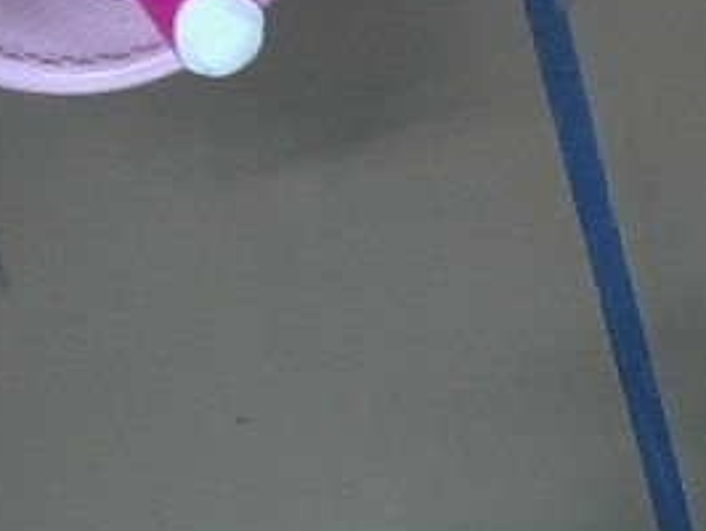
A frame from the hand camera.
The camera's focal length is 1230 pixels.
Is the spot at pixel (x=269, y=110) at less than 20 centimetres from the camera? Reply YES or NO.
NO.
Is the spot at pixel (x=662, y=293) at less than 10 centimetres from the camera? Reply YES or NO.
NO.
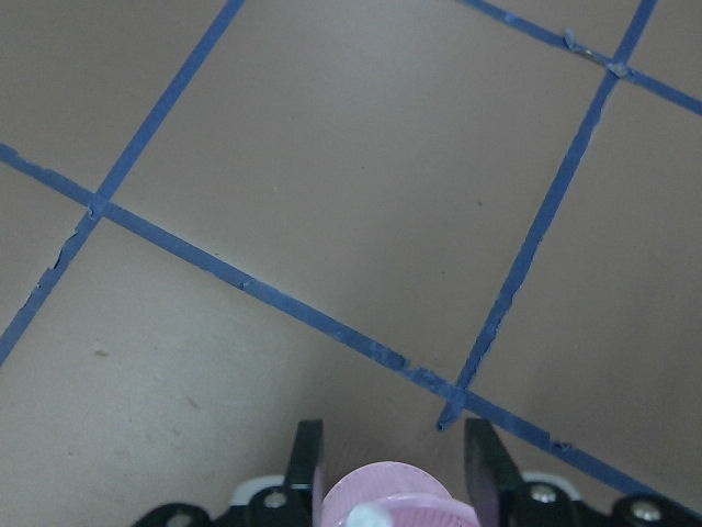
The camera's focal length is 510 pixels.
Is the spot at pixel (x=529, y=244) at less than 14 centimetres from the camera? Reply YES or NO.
NO.
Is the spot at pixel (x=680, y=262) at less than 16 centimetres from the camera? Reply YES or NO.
NO.
